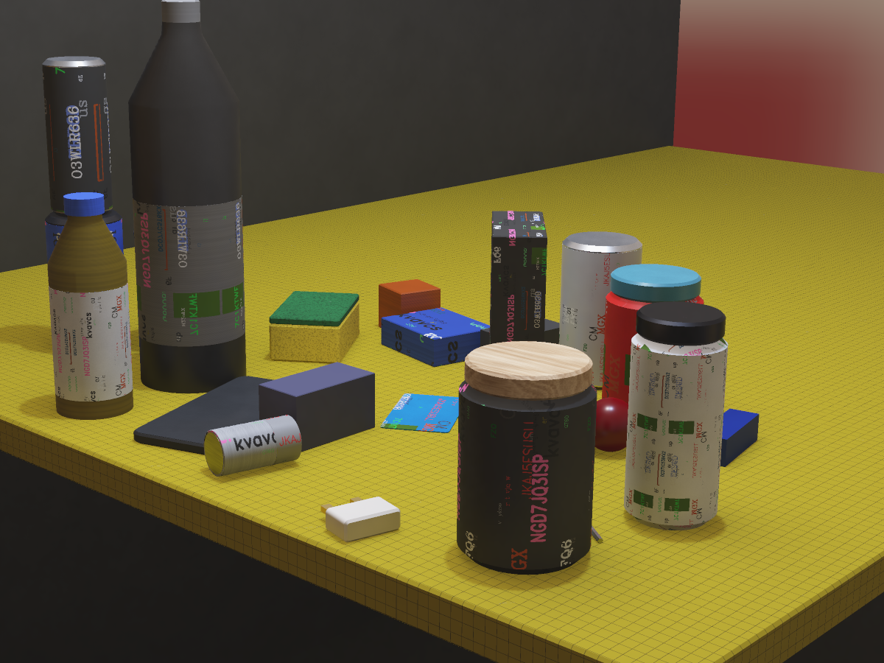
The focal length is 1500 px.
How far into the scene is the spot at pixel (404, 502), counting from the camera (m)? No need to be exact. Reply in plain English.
That's 1.01 m.
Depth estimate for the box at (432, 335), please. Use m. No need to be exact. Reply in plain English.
Close to 1.31 m.
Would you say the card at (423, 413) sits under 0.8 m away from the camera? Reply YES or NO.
NO
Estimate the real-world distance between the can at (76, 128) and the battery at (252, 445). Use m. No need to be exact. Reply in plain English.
0.39 m or so.
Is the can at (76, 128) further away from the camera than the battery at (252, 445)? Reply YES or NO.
YES
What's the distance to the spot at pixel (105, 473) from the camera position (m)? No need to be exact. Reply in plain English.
1.08 m from the camera.
